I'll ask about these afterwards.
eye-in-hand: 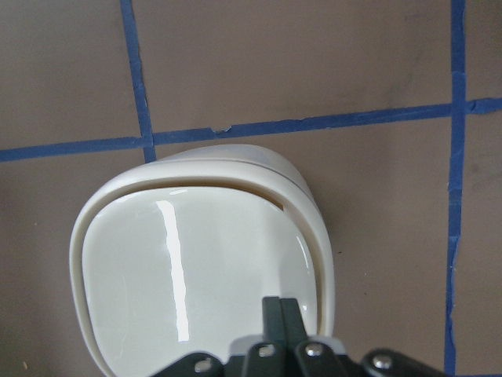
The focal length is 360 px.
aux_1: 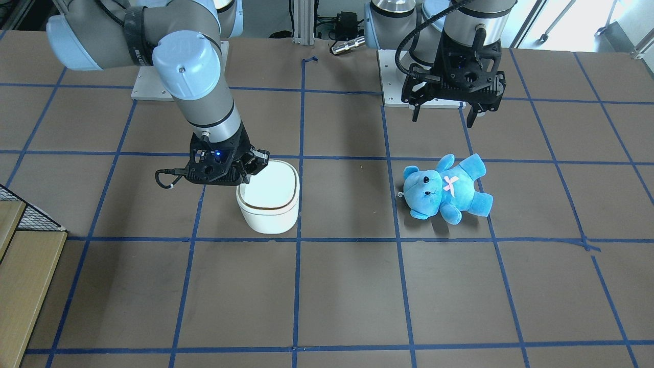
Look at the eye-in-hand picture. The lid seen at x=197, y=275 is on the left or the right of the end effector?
Left.

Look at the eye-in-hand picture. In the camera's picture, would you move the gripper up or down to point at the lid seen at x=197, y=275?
Up.

